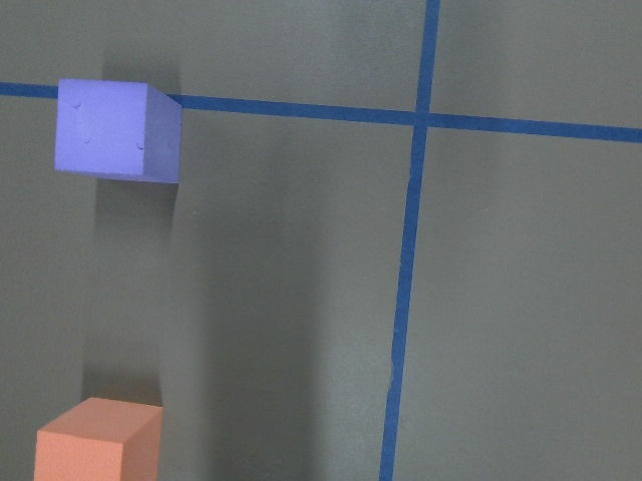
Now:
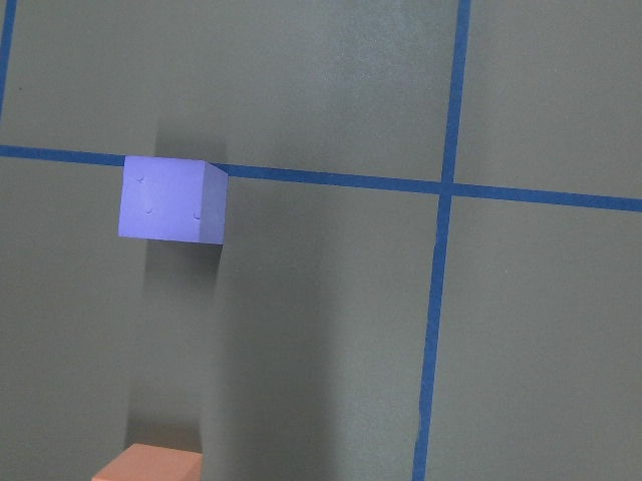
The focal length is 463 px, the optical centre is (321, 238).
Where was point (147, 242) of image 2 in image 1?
[97, 181]
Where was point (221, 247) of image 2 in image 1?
[176, 186]
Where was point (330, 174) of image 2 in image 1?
[294, 105]
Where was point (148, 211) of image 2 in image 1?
[87, 142]
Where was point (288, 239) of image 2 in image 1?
[249, 178]
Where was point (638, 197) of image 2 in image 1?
[631, 126]
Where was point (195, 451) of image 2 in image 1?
[154, 404]
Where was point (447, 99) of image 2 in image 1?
[423, 18]
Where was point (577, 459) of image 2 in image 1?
[557, 407]
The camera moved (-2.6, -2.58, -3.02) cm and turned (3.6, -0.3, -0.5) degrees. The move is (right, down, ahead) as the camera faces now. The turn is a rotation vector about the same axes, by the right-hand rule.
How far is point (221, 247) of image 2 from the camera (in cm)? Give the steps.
Same point in image 1: (176, 186)
Lens distortion: small
Without the rotation = (176, 186) rotated by (-3.6, 0.3, 0.5) degrees = (180, 214)
Disparity in x = 180 - 221 = -41 px
Pixels from centre = 180 - 321 = -141 px
Depth = (focal length * move right - pixels from centre * move ahead) / disparity = (463 * (-2.6) - (-141) * (-3.02)) / (-41) = (-1203.8 - 425.82) / (-41) = -1629.62 / (-41) = 39.7 cm
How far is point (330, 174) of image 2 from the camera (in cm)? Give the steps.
Same point in image 1: (294, 105)
Lens distortion: small
Without the rotation = (294, 105) rotated by (-3.6, 0.3, 0.5) degrees = (298, 136)
Disparity in y = 136 - 174 = -38 px
Pixels from centre = 136 - 238 = -102 px
Depth = (focal length * move down - pixels from centre * move ahead) / disparity = (463 * (-2.58) - (-102) * (-3.02)) / (-38) = (-1194.54 - 308.04) / (-38) = -1502.58 / (-38) = 39.5 cm
